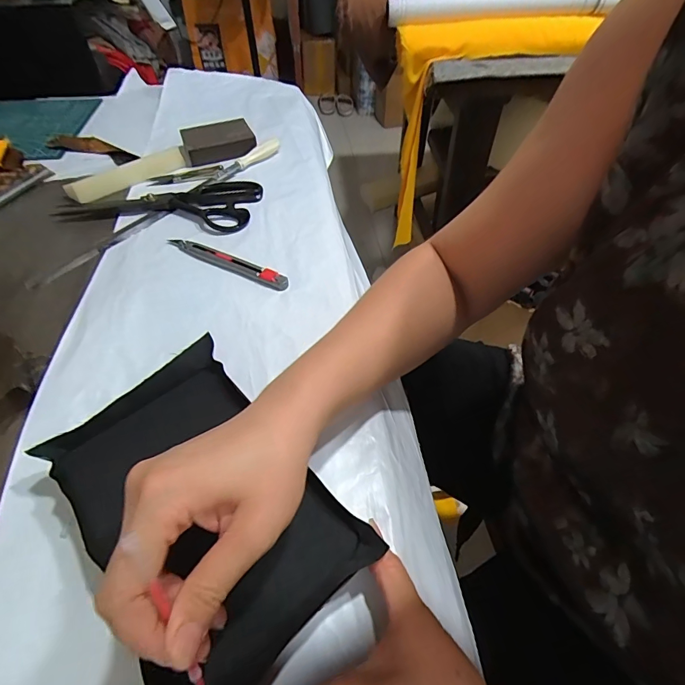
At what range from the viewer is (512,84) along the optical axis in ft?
2.77

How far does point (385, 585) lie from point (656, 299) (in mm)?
209

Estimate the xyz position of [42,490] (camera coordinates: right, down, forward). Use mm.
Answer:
(-216, 106, 295)

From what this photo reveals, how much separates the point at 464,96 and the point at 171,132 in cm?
60.3

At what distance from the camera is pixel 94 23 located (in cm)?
124.8

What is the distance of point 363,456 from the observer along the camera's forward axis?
0.31m

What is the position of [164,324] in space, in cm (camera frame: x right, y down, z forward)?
(-16.9, -1.7, 38.9)

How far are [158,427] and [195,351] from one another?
6.3 centimetres

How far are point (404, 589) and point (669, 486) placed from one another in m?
0.15

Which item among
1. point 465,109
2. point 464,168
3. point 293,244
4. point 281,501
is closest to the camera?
point 281,501

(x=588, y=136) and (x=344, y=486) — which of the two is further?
(x=344, y=486)

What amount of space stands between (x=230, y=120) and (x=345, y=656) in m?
0.68

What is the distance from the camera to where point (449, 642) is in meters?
0.21

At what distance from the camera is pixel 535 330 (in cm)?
28.3

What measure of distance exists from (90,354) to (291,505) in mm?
250

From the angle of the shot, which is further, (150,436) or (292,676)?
(150,436)

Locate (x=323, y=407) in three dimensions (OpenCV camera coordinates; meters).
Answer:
(-0.012, 0.040, 0.250)

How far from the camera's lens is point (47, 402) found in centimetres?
32.3

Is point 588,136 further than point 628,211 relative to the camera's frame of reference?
Yes

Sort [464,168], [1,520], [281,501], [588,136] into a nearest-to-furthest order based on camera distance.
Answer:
[281,501]
[588,136]
[1,520]
[464,168]

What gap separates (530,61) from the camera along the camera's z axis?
0.82 m

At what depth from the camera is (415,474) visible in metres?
0.33

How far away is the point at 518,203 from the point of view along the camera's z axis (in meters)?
0.28
